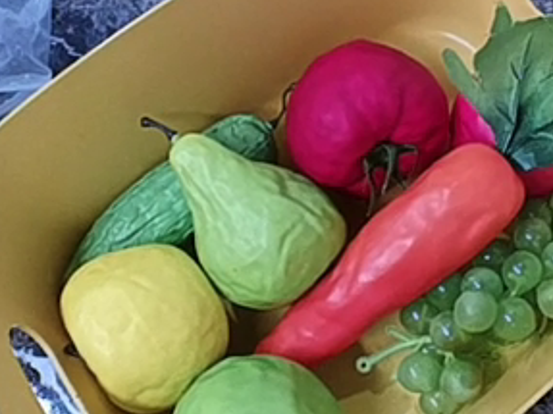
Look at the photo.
lens-to-food near [397, 237] distance: 11 inches
3D distance between the spot at pixel [193, 305] and the spot at pixel [301, 185]: 3 inches
